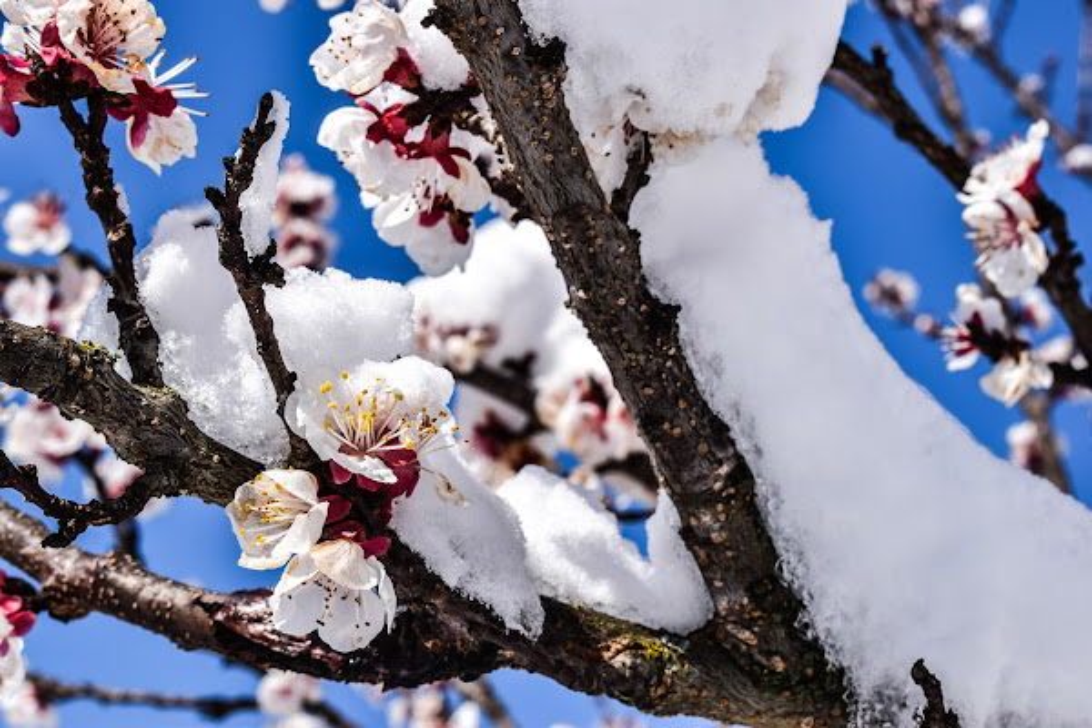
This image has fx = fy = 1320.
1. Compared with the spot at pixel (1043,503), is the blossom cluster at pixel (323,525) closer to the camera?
Yes.
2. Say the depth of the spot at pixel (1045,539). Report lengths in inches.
Depth: 10 inches.
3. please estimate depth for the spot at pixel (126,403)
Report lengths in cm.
22 centimetres or so.
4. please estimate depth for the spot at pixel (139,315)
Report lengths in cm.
Somewhere near 24 centimetres.
